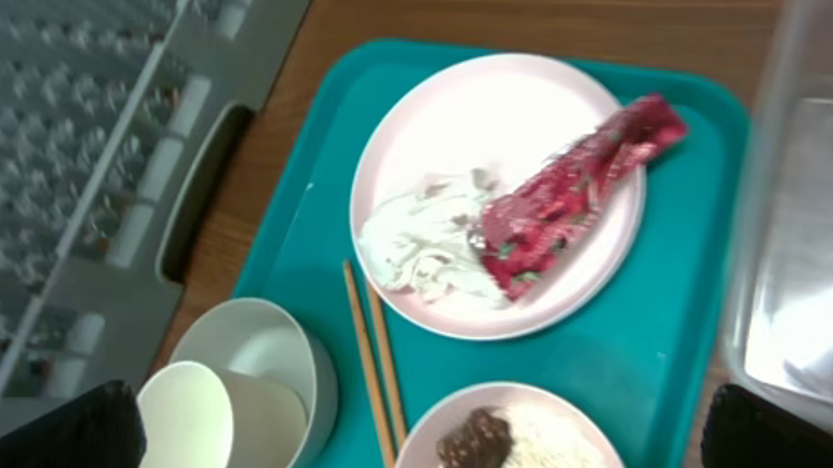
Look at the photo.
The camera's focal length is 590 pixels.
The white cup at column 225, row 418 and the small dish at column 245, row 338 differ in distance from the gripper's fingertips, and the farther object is the small dish.
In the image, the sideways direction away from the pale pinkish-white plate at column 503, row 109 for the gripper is left.
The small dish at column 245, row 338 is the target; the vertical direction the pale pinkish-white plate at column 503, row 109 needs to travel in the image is down.
